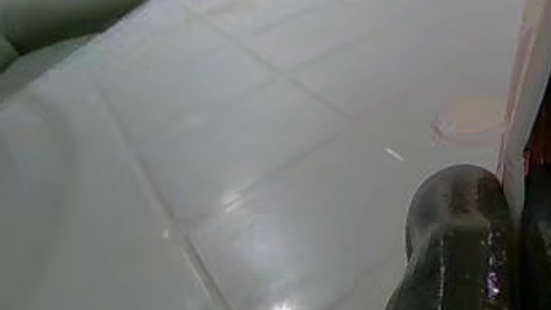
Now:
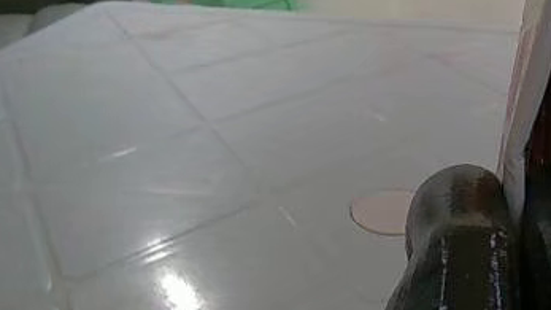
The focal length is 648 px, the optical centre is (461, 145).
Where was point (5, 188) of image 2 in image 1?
[112, 157]
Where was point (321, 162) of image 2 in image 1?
[398, 89]
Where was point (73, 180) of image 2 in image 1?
[170, 141]
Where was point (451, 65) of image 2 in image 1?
out of view
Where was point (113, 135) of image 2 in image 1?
[198, 99]
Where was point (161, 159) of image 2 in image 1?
[246, 111]
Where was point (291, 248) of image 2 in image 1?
[384, 165]
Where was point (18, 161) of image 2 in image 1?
[118, 133]
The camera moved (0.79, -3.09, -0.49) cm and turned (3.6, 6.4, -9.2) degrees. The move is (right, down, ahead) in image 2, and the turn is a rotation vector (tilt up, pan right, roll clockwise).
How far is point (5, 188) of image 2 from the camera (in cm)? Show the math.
Same point in image 1: (112, 157)
Lens distortion: small
Without the rotation = (112, 157) rotated by (-3.6, -6.4, 9.2) degrees = (12, 134)
Parallax in y = 134 - 188 = -54 px
Pixels from centre = 134 - 145 = -11 px
Depth = (focal length * move down - pixels from centre * move ahead) / parallax = (648 * (-3.09) - (-11) * (-0.49)) / (-54) = (-2002.32 - 5.39) / (-54) = -2007.71 / (-54) = 37.2 cm
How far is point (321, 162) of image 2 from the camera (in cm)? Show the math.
Same point in image 1: (398, 89)
Lens distortion: small
Without the rotation = (398, 89) rotated by (-3.6, -6.4, 9.2) degrees = (331, 114)
Parallax in y = 114 - 162 = -48 px
Pixels from centre = 114 - 145 = -31 px
Depth = (focal length * move down - pixels from centre * move ahead) / parallax = (648 * (-3.09) - (-31) * (-0.49)) / (-48) = (-2002.32 - 15.19) / (-48) = -2017.51 / (-48) = 42.0 cm
